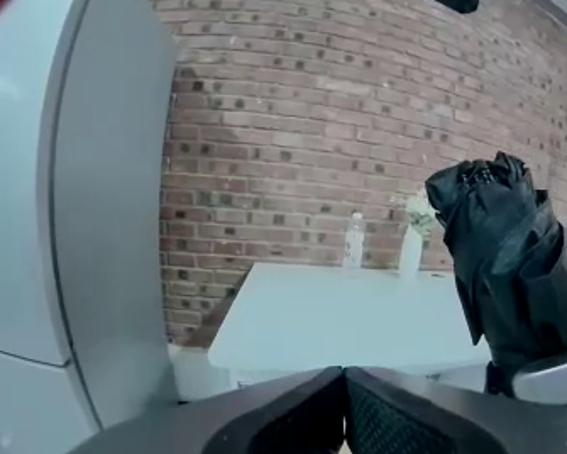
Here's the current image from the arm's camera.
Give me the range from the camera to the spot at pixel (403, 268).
roughly 0.828 metres
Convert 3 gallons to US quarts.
12 quarts
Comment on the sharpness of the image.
Soft and slightly blurry
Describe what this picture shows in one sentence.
A wide-angle view shows a white table against a brick wall, with a clear bottle and a white vase on it, a tall pale cabinet or fridge on the left, black crumpled material on the right and dark gripper parts at the bottom.
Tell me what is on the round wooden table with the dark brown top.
The table top is actually white with straight edges, and it holds a clear bottle and a white vase.
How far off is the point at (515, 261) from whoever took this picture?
roughly 0.102 metres
